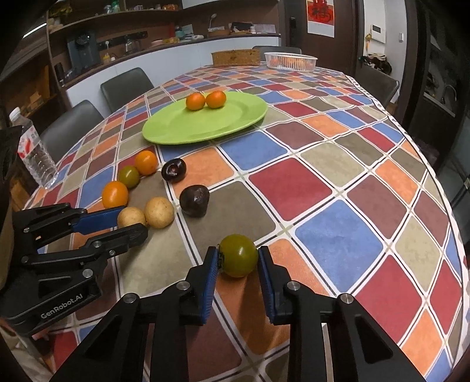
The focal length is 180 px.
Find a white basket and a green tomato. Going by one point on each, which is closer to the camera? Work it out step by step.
White basket: at (290, 61), depth: about 60.4 cm
Green tomato: at (238, 255), depth: about 10.9 cm
Comparison: 10.9 < 60.4
Answer: green tomato
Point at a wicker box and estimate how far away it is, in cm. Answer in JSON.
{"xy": [235, 57], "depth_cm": 73.2}
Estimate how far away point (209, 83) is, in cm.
50.7
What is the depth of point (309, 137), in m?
0.24
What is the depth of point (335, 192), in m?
0.17
